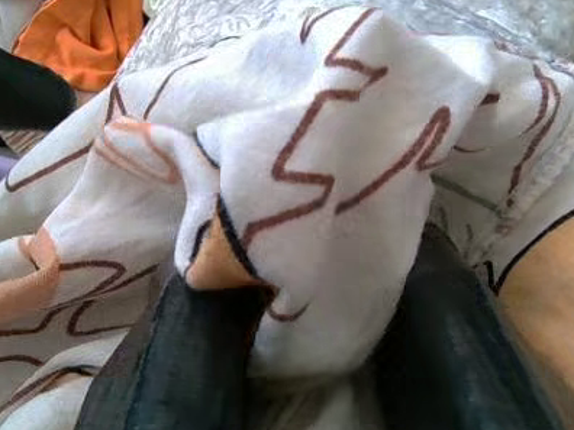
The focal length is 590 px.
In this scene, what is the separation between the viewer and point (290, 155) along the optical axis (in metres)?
0.061

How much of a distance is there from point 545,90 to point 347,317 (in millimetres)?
45

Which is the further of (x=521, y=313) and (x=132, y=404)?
(x=521, y=313)

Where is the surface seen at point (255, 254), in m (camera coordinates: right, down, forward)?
(-0.003, 0.004, 0.062)

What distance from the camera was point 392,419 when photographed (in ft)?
0.232

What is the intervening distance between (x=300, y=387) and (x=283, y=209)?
22 mm

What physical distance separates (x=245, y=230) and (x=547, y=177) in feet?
0.174

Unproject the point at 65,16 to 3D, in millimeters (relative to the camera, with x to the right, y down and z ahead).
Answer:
(-162, -145, 425)

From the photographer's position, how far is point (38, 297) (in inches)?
3.49

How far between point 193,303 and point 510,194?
0.053 meters

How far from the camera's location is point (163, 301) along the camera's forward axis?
67 millimetres

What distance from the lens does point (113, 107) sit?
0.320 ft

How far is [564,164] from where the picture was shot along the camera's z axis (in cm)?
9.1

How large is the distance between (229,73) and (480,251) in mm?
49

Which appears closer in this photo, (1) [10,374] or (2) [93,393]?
(2) [93,393]

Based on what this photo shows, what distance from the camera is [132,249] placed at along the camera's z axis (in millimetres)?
88

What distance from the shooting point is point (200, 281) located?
0.066m

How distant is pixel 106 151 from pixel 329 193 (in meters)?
0.042

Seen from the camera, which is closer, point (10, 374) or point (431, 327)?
point (431, 327)

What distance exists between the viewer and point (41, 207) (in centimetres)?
11.1

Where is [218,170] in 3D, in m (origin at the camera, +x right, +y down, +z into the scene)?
(-0.008, -0.005, 0.070)
